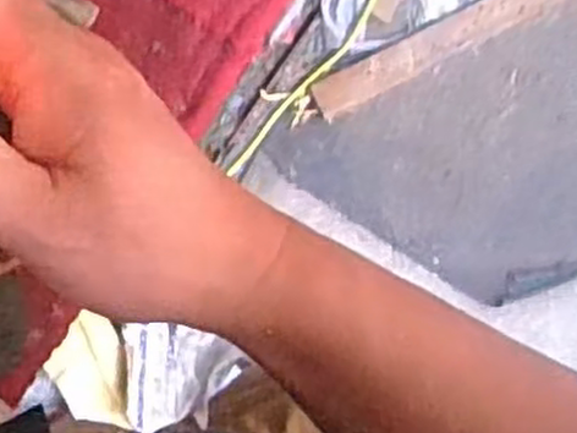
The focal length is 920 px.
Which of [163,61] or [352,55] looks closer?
[163,61]

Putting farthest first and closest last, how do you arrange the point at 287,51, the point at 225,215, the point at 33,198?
the point at 287,51 > the point at 225,215 > the point at 33,198

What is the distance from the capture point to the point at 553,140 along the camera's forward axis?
1.611 m

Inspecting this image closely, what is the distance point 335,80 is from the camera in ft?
5.074

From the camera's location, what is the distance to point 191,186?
1.006 feet

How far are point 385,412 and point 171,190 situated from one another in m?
0.118

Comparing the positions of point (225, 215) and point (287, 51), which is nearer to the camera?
point (225, 215)

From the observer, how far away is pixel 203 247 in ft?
1.002

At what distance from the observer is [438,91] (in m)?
1.573

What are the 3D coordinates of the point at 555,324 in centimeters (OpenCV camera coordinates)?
(44.1, 18.0, 159.9)

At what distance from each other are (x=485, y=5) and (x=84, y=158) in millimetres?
1420

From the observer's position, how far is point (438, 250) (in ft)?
5.110

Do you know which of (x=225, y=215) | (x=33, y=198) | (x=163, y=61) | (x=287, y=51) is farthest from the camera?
(x=287, y=51)

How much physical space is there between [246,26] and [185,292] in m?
0.413

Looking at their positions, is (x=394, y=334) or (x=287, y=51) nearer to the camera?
(x=394, y=334)

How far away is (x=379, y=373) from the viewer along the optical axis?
1.094 feet

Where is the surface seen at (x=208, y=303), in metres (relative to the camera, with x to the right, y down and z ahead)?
(-0.028, 0.030, 0.316)

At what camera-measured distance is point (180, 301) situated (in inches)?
12.28

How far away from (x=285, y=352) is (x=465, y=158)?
1.288m

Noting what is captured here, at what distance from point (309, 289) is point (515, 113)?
134.8cm

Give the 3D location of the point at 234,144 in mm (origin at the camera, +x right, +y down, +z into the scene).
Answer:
(-93, -120, 1523)

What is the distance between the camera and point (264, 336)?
1.085 ft

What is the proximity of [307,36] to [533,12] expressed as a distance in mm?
395
